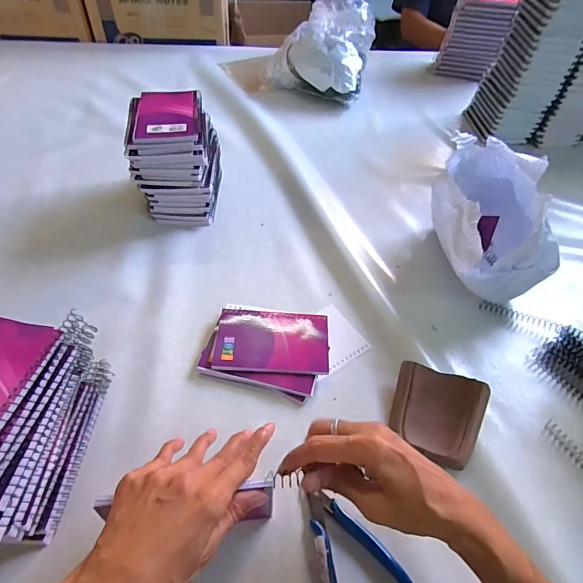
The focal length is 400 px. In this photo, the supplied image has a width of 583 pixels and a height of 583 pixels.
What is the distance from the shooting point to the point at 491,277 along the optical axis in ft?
1.577

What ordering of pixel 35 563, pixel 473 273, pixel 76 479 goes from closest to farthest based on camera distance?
pixel 35 563
pixel 76 479
pixel 473 273

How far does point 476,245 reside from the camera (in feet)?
1.517

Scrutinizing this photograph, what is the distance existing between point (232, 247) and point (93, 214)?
0.232 metres

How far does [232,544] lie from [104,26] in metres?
1.238

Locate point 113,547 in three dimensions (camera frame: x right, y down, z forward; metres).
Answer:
(-0.109, 0.157, 0.249)

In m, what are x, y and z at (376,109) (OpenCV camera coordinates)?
(0.195, -0.419, 0.912)

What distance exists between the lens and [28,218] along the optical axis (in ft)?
1.984

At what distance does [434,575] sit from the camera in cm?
34.0

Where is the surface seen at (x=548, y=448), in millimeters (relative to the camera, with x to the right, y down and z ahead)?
(265, 161, 414)

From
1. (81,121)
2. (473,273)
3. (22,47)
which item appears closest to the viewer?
(473,273)

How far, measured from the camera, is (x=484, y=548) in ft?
0.847

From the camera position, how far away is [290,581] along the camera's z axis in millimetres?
334

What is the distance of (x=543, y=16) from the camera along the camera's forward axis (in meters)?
0.677

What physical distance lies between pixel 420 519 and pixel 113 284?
44.6 cm

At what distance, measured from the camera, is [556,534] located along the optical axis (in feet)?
1.184

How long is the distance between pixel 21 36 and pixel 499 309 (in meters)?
1.348

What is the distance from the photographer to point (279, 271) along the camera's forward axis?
56.7 centimetres

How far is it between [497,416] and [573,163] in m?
0.731

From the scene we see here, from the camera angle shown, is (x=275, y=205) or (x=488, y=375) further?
(x=275, y=205)

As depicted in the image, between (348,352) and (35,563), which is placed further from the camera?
(348,352)

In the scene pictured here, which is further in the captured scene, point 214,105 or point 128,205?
point 214,105

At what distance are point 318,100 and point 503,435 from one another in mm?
780
